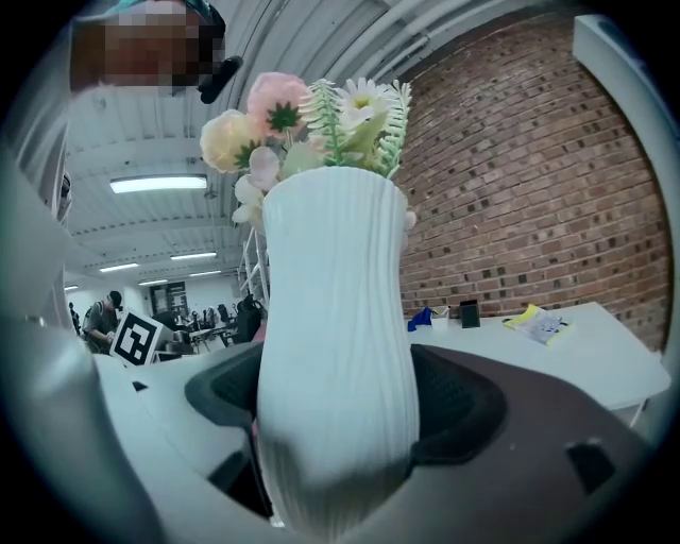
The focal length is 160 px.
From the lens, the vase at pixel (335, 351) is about 5.1 cm away.
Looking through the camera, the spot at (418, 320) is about 87.8 cm away.
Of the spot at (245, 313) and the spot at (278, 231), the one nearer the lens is the spot at (278, 231).
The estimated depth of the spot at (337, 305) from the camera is 5.5 cm.
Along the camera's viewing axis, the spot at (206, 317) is 374.2 cm out.
